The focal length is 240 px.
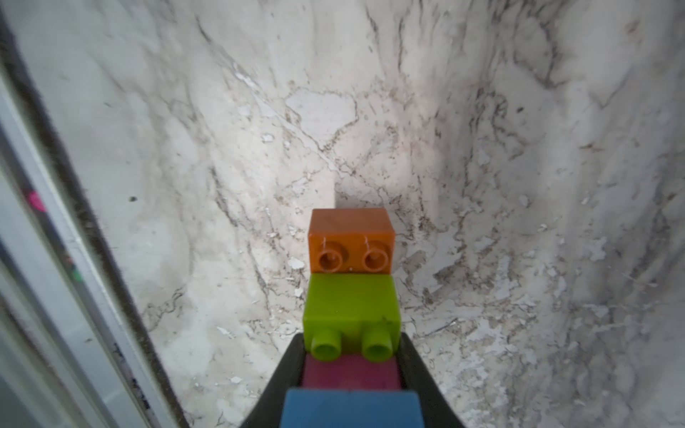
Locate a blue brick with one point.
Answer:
(350, 407)

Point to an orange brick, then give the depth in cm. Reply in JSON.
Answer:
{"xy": [350, 240], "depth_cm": 8.5}

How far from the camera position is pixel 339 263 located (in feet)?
0.28

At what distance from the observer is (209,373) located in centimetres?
16.7

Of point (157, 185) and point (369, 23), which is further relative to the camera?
point (157, 185)

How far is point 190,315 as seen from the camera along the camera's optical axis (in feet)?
0.49

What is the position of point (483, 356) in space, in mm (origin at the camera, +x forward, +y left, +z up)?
(167, -97, -93)

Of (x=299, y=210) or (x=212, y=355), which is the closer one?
(x=299, y=210)

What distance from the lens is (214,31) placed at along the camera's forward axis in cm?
9.6

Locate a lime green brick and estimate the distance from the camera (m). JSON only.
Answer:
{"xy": [350, 304], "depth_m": 0.076}

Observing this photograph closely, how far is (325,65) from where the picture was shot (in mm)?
102

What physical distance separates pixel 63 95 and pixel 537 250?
0.24m

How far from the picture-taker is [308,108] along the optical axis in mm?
107

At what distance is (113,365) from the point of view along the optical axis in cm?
15.7

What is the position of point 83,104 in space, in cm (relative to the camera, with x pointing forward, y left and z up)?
(10.5, 11.4, 4.4)

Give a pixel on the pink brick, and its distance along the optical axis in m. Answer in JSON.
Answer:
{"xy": [350, 372], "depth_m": 0.072}

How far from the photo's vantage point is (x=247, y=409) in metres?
0.18

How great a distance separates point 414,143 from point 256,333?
0.467 ft

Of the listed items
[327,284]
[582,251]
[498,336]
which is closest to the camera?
[327,284]

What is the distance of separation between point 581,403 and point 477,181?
0.21m

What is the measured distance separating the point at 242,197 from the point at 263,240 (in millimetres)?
24
